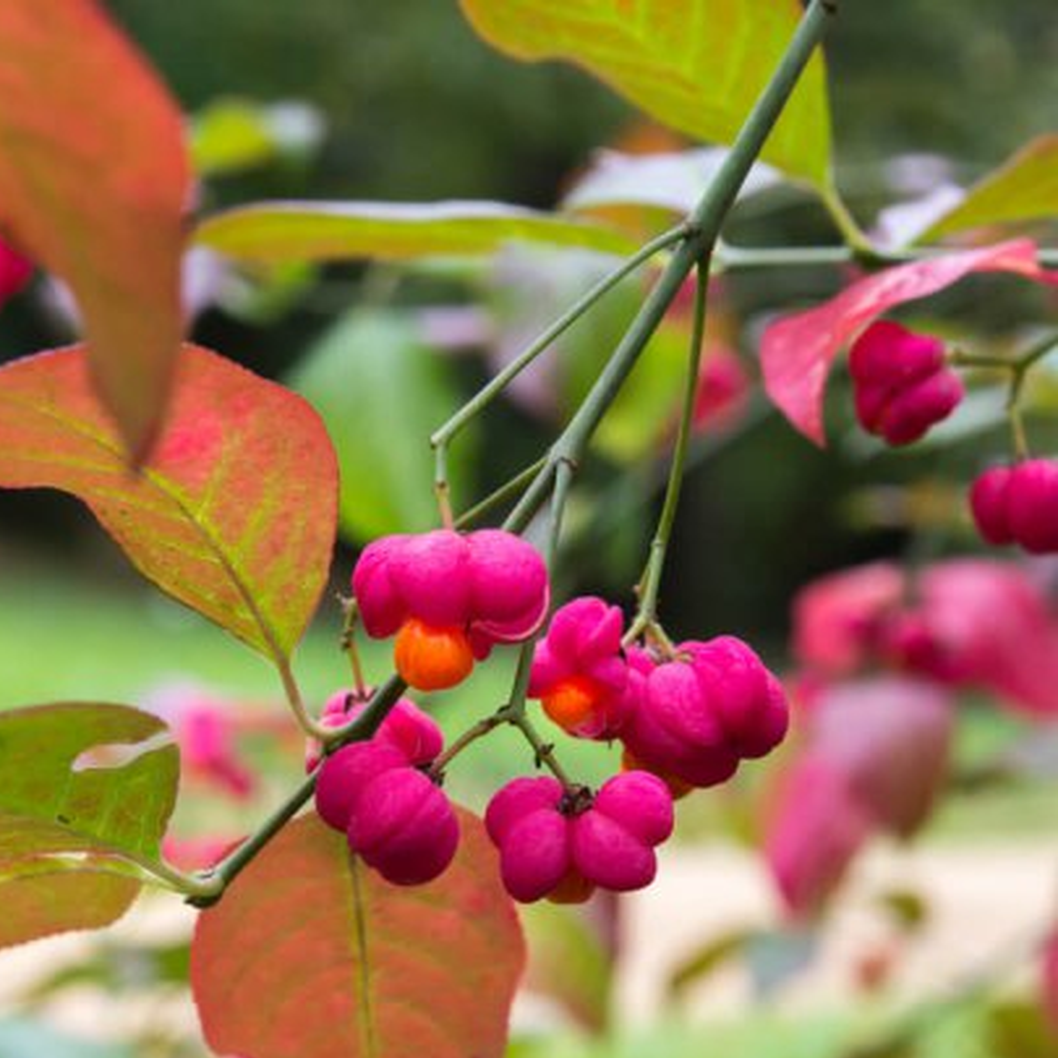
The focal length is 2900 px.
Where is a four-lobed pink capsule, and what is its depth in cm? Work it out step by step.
Pixel: (450, 599)
Edges: (359, 612), (547, 583)
Apparent span = √((547 − 359)² + (612 − 583)²) = 190 px
Physical span ≈ 1.3 cm
Distance from the camera = focal length × physical span ÷ apparent span = 2900 × 1.3 ÷ 190 = 19.8 cm
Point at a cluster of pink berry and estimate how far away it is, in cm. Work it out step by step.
Pixel: (570, 688)
Edges: (340, 693), (769, 751)
Apparent span = √((769 − 340)² + (751 − 693)²) = 433 px
Physical span ≈ 3.0 cm
Distance from the camera = focal length × physical span ÷ apparent span = 2900 × 3.0 ÷ 433 = 20.1 cm
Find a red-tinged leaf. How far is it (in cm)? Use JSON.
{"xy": [163, 510], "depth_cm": 20.2}
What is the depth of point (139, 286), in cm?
14.0
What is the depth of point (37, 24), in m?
0.14
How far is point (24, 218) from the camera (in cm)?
14.3
